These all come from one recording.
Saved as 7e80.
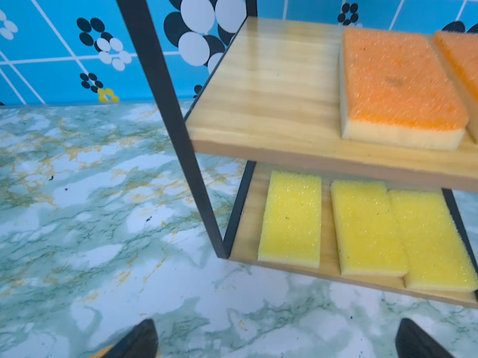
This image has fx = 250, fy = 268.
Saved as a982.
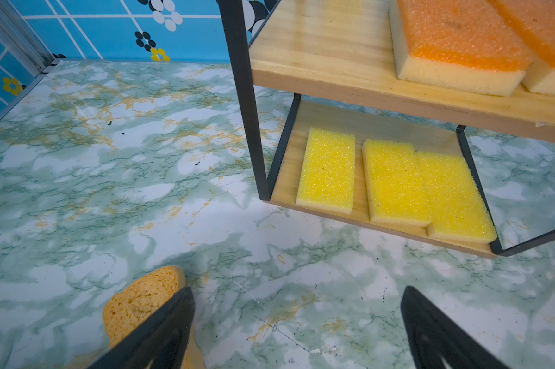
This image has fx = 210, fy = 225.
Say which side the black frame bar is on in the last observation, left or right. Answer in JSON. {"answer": "right"}
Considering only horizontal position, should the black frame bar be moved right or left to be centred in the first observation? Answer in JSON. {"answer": "right"}
